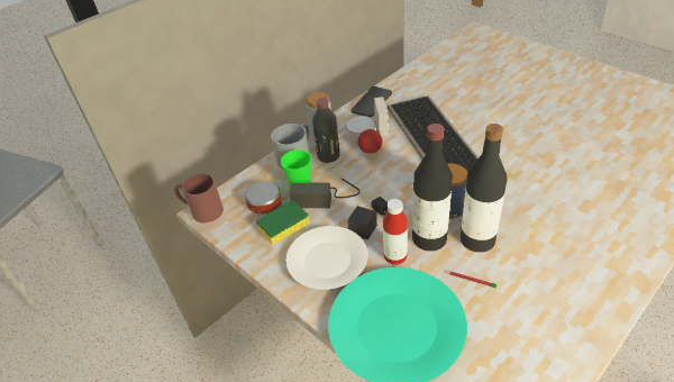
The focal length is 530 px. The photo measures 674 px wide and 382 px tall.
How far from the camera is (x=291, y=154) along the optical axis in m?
1.318

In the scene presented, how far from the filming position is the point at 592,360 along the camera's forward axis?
93.9 centimetres

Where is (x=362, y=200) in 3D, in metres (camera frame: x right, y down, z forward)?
(0.061, 0.023, 1.284)

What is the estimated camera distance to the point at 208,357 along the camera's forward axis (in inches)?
79.62

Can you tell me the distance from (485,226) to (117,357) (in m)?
1.605

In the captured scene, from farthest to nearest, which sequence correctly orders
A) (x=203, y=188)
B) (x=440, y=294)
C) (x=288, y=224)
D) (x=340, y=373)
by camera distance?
(x=340, y=373)
(x=203, y=188)
(x=288, y=224)
(x=440, y=294)

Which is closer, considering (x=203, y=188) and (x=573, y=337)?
(x=573, y=337)

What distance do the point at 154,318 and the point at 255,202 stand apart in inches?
46.21

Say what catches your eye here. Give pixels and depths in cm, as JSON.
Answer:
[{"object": "phone", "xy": [367, 101], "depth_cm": 157.4}, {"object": "cube", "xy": [363, 221], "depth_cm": 116.6}, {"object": "can", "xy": [263, 197], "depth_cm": 127.0}]

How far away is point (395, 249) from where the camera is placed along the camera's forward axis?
1.100m

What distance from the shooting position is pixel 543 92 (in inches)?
61.05

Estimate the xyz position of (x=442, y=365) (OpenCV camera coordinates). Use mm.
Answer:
(186, 309, 938)

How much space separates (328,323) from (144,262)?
1620 mm

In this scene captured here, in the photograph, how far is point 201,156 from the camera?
1.709 meters

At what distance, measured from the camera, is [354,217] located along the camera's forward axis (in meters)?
1.179

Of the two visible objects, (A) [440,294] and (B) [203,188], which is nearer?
(A) [440,294]

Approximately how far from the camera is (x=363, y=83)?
2.143 metres

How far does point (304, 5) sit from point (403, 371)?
1237 millimetres
